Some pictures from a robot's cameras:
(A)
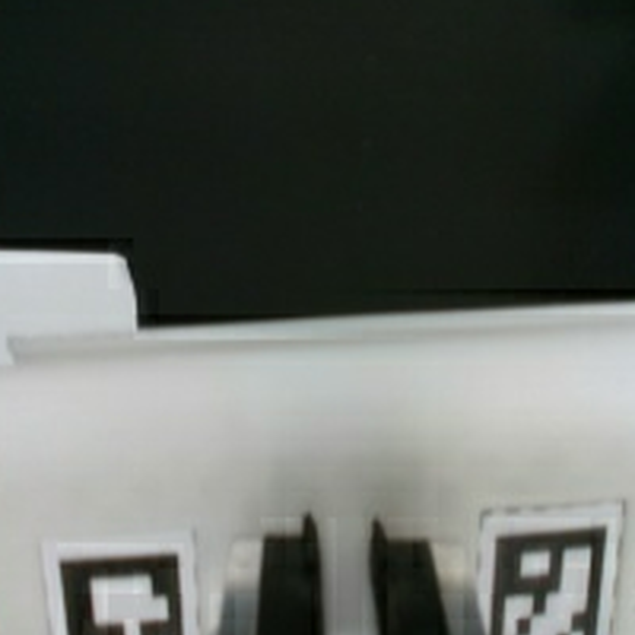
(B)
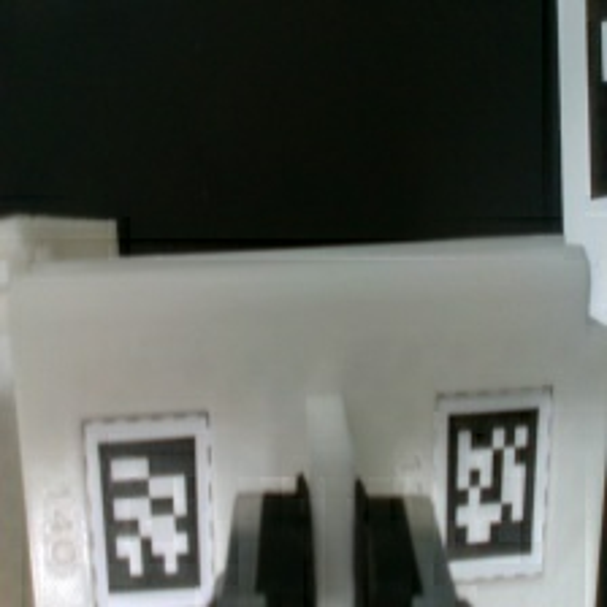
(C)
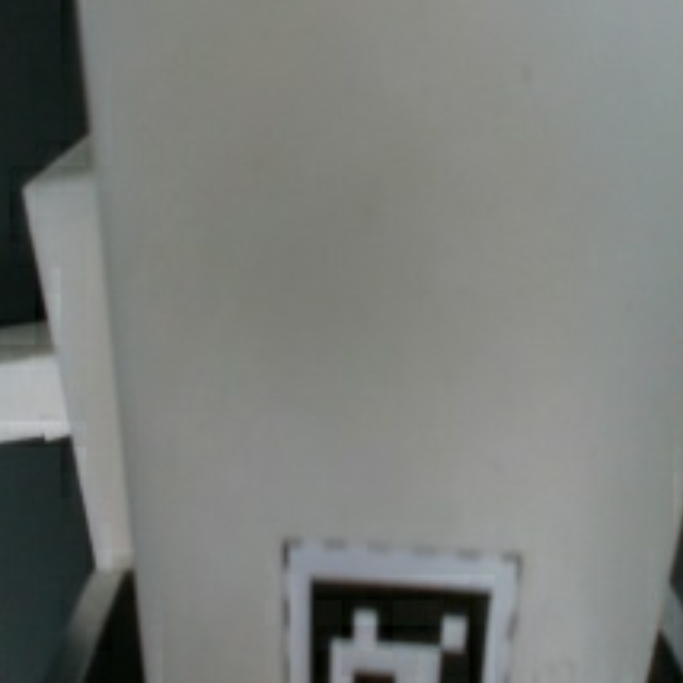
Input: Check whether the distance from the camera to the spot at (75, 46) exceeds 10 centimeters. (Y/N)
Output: Y.
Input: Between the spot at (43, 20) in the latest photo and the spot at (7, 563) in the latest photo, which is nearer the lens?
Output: The spot at (43, 20) in the latest photo.
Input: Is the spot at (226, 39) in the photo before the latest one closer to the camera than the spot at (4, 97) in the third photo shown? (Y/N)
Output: Y.
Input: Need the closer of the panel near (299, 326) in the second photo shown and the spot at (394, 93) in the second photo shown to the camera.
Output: The panel near (299, 326) in the second photo shown.
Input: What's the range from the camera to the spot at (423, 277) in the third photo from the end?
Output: 15.3 centimeters.
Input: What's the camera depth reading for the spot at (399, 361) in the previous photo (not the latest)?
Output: 8.6 centimeters.
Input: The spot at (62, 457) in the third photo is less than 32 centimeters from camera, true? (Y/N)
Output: Y.
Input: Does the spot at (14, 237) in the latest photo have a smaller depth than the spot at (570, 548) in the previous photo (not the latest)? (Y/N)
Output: N.
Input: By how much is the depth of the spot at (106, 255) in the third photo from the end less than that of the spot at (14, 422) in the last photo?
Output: 5.4 centimeters.
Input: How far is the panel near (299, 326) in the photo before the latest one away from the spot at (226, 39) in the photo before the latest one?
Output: 8.8 centimeters.
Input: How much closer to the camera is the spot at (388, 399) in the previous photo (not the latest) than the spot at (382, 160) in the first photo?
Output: 6.1 centimeters.
